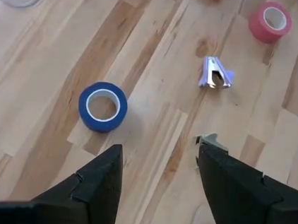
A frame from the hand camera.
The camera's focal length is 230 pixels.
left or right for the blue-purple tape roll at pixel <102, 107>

Left

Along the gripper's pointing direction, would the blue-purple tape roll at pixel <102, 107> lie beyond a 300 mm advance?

No

